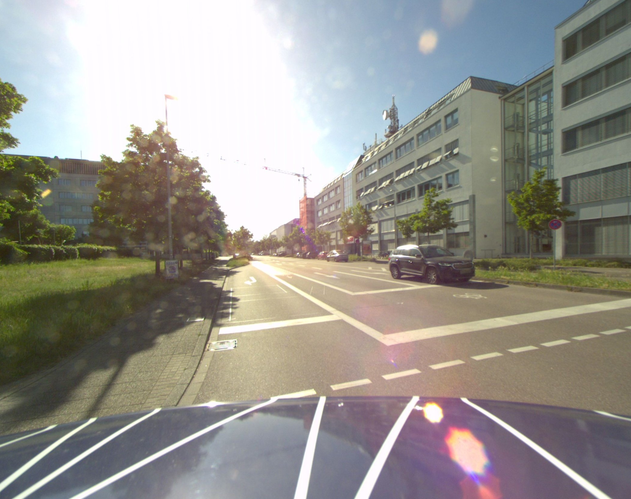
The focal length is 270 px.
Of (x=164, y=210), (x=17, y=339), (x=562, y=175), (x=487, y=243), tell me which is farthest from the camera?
(x=487, y=243)

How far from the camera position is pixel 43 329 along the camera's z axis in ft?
17.1

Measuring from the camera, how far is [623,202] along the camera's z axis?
17.9 metres

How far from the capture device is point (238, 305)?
928cm

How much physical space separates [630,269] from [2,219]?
49.9m

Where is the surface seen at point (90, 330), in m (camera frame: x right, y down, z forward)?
(-4.52, 1.64, 5.63)

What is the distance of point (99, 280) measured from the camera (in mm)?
17768

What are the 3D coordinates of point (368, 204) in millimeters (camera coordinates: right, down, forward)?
(10365, -8712, 53260)

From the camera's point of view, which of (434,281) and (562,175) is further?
(562,175)

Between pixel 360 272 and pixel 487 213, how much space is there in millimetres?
19506

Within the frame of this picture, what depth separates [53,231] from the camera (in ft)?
126

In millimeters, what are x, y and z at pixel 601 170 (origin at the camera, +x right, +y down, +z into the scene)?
(20265, -5531, 18994)

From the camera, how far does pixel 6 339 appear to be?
194 inches

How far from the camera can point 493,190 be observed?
30202 mm

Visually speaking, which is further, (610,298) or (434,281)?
(434,281)

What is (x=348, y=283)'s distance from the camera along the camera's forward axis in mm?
13527

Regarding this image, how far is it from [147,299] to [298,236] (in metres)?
59.6

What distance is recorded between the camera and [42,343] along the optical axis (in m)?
4.81

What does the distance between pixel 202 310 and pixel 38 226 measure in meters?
39.9

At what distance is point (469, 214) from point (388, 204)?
17380mm

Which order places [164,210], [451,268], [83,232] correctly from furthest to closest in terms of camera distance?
[83,232] > [164,210] > [451,268]

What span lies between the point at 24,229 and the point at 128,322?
124 feet

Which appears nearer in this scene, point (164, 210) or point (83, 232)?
point (164, 210)
